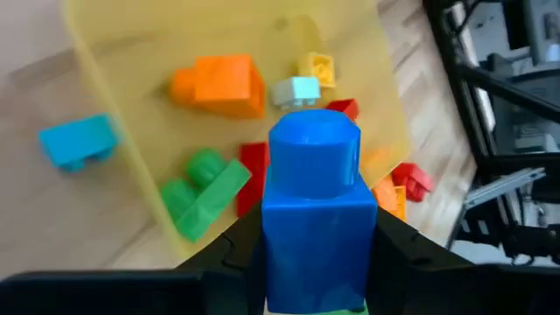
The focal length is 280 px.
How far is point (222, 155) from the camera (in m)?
0.236
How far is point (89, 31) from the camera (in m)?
0.181
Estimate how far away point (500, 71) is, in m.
1.613
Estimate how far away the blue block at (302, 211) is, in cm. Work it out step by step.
True size ≈ 3.0 cm
Opposite edges: (262, 211), (376, 211)
Apparent size = 376 − 262 = 114 px
Distance = focal length × true size ÷ apparent size = 280 × 3.0 ÷ 114 = 7.4 cm
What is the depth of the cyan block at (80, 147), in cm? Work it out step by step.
True size ≈ 2.5 cm
Opposite edges: (73, 121), (86, 164)
Apparent size = √((86 − 73)² + (164 − 121)²) = 45 px
Distance = focal length × true size ÷ apparent size = 280 × 2.5 ÷ 45 = 15.6 cm
